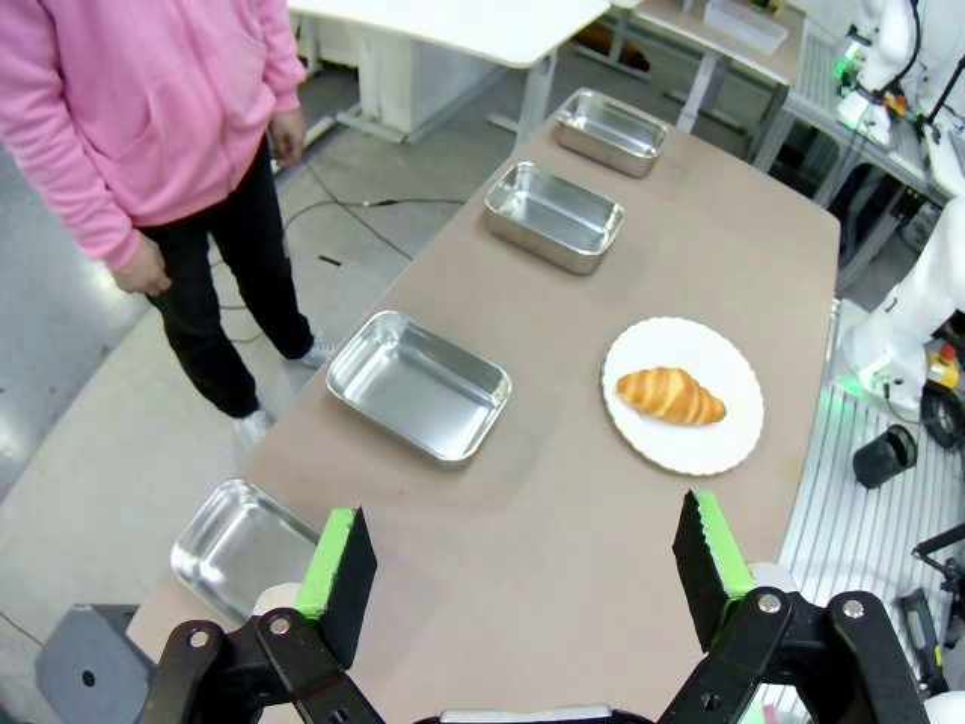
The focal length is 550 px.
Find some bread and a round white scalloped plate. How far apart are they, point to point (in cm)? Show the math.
Bread: at (665, 392), depth ≈ 62.5 cm
Round white scalloped plate: at (688, 346), depth ≈ 69.9 cm
Difference in the image plane ≈ 8.3 cm
Depth difference = 69.9 - 62.5 = 7.4 cm
Total distance = sqrt(difference in the image plane^2 + depth difference^2) = sqrt(8.3^2 + 7.4^2) = 11.1 cm
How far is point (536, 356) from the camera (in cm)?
68.1
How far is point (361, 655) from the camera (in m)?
0.487
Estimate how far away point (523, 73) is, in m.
2.577
